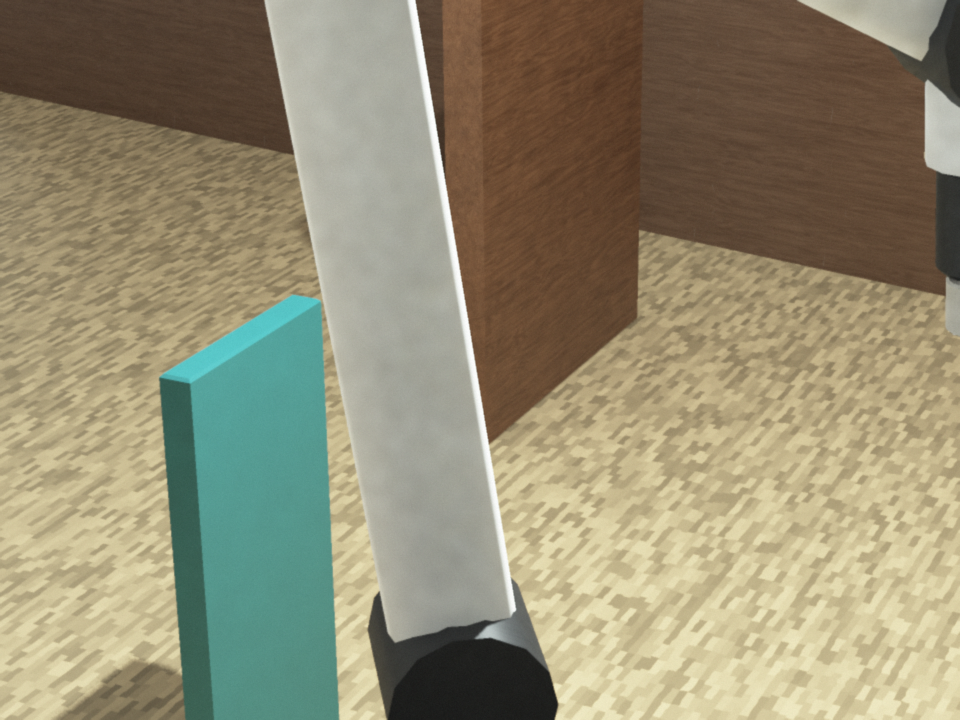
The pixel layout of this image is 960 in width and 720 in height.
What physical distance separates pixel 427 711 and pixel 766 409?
3.022m

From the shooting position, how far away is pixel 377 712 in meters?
2.996

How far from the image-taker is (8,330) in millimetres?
4428

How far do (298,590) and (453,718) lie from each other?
171.0 centimetres

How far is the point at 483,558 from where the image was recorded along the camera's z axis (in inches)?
40.23

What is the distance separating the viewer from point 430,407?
3.216 feet

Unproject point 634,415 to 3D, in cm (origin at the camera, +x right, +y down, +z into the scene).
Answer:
(29.9, 10.7, 397.2)

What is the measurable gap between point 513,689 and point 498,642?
0.029m

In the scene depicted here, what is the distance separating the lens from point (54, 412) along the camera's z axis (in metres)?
4.018

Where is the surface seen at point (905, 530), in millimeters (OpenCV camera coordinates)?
(727, 291, 3511)

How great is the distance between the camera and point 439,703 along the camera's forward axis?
1.026m

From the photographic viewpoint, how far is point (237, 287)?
4.659 meters

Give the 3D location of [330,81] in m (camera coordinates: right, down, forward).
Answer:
(-0.067, -0.124, 0.915)

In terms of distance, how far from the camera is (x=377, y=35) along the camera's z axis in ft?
2.989

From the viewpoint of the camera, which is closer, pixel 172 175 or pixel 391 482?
pixel 391 482

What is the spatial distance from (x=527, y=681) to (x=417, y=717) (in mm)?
58

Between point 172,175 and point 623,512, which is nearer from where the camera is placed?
point 623,512

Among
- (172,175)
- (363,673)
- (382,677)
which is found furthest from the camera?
(172,175)

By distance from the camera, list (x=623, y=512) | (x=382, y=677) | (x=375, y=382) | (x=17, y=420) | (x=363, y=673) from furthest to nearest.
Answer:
1. (x=17, y=420)
2. (x=623, y=512)
3. (x=363, y=673)
4. (x=382, y=677)
5. (x=375, y=382)

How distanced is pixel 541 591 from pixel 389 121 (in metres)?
2.453

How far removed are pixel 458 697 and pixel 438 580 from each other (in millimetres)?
61

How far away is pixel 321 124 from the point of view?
3.039 feet
